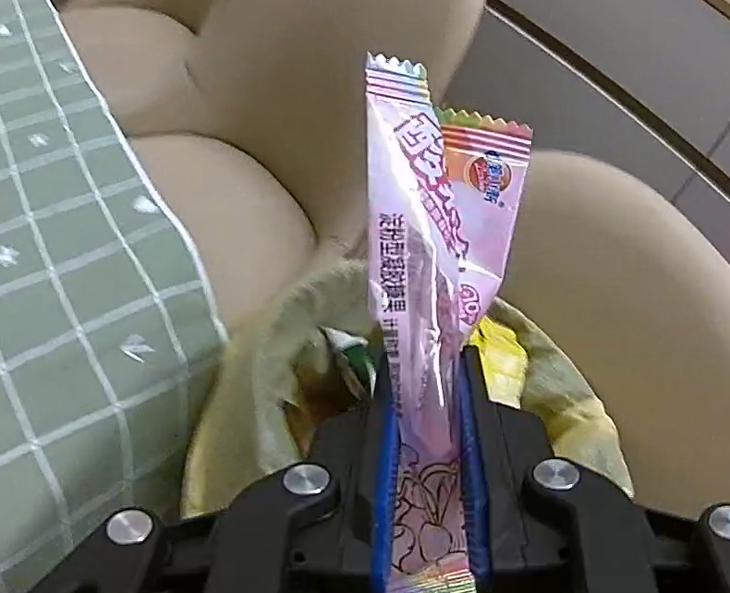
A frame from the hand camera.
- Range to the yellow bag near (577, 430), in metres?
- 0.317 m
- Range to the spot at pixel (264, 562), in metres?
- 0.066 m
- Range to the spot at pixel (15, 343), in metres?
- 0.265 m
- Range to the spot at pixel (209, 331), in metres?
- 0.325 m
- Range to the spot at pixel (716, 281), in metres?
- 0.288 m
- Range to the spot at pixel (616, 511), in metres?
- 0.070 m
